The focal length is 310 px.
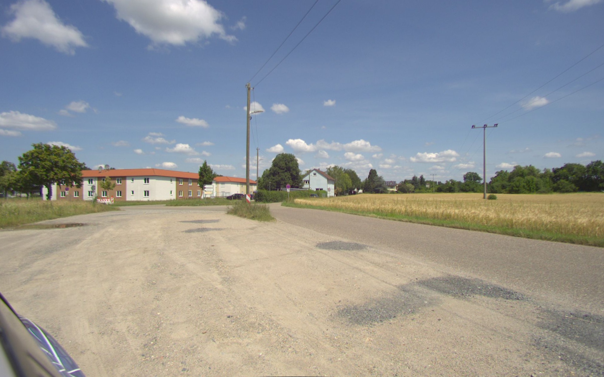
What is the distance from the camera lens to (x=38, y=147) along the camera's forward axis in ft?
164

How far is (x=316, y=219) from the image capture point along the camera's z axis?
15.7 metres

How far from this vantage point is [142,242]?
9.72 m

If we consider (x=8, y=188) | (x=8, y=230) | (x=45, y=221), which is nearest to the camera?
(x=8, y=230)

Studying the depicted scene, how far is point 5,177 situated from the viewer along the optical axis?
53.3 m

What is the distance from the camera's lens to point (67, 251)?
8436 millimetres

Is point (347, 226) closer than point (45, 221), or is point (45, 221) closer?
point (347, 226)

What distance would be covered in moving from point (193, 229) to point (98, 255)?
526 centimetres

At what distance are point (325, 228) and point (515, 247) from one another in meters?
6.22

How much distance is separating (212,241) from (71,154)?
182 feet

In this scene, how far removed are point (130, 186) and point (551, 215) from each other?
74917 millimetres

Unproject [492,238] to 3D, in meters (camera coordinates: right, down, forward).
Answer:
(5.43, 1.39, 8.74)

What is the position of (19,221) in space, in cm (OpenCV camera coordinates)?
(-1528, 180, 1726)

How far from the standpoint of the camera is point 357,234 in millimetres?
10460

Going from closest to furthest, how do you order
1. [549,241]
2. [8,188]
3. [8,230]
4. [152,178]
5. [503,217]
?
[549,241] < [503,217] < [8,230] < [8,188] < [152,178]

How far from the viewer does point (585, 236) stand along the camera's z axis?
358 inches

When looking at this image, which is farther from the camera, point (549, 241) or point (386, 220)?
point (386, 220)

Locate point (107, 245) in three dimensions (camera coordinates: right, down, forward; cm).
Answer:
(-573, 170, 947)

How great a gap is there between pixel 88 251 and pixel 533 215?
14279 millimetres

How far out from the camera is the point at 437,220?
13430mm

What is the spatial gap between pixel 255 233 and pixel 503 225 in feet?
30.0

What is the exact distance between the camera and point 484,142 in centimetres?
5334

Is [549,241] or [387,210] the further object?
[387,210]
